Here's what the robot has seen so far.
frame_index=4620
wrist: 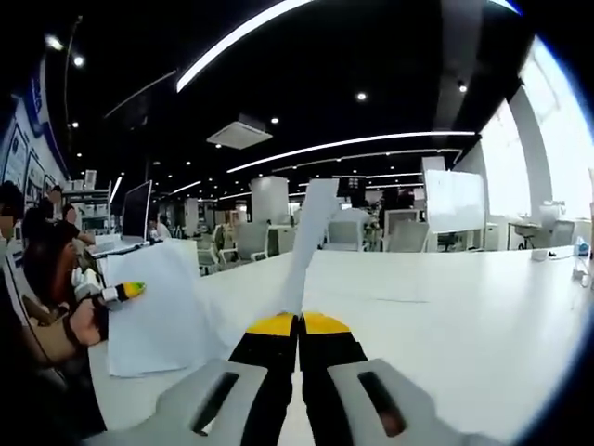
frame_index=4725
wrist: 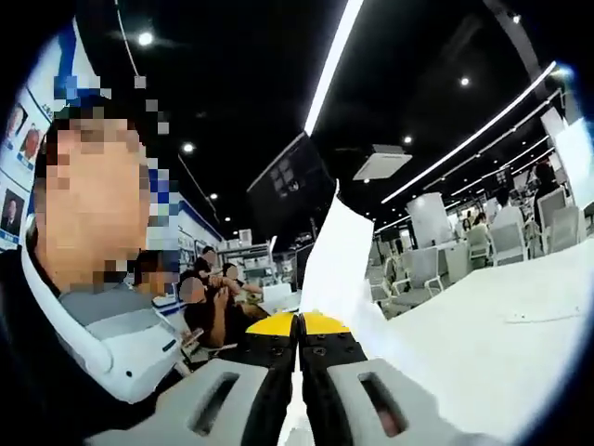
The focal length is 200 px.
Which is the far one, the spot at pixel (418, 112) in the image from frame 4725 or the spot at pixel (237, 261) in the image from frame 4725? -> spot at pixel (237, 261) in the image from frame 4725
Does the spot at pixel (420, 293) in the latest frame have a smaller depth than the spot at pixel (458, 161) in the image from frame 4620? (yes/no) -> yes
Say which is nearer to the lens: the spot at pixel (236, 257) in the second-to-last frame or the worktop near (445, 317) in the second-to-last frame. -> worktop near (445, 317) in the second-to-last frame
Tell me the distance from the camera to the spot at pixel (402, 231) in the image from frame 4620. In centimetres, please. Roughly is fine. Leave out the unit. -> 121
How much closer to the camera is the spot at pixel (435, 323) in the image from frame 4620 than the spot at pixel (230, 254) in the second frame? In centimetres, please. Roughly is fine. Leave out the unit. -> 465
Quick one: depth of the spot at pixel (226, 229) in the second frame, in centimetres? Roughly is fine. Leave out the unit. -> 557
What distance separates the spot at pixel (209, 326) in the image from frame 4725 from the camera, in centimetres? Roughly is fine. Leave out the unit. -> 111
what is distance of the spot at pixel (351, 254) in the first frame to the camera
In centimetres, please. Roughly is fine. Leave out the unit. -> 100
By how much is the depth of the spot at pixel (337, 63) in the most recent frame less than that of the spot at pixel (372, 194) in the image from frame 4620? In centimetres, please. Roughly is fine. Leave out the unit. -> 348
